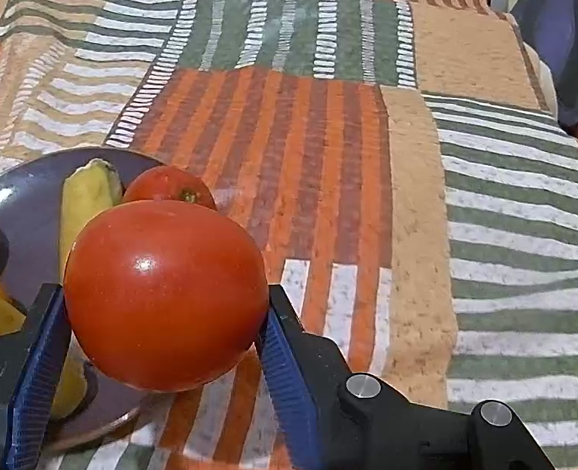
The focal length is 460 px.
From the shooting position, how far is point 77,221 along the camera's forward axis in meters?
0.213

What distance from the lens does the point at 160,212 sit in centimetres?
10.2

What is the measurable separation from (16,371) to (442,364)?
18.7 centimetres

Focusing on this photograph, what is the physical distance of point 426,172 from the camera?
273mm

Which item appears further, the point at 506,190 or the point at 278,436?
the point at 506,190

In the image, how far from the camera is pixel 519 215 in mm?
265

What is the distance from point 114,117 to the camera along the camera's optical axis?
1.019 ft

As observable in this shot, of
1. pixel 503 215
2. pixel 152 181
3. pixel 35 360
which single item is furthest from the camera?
pixel 503 215

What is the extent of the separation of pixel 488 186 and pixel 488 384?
12.5 centimetres

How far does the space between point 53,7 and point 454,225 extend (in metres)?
0.407

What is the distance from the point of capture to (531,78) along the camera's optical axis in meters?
0.373

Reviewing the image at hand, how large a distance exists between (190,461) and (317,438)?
0.124 metres

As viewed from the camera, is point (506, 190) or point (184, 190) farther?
point (506, 190)

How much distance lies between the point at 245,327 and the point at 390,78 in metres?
0.307

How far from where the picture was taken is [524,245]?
0.829 feet

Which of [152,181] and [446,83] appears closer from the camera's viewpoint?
[152,181]

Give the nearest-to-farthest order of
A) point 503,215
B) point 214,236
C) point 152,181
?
point 214,236, point 152,181, point 503,215

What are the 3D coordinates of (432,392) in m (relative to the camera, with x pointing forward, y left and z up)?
(0.202, -0.070, -0.073)

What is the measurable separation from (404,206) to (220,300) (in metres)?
0.183

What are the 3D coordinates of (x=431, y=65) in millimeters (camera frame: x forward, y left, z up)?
(366, -128, 137)

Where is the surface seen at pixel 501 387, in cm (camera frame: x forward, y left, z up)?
(20.1, -10.7, -7.3)

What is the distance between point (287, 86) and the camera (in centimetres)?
33.0

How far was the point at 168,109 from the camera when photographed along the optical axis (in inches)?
12.55
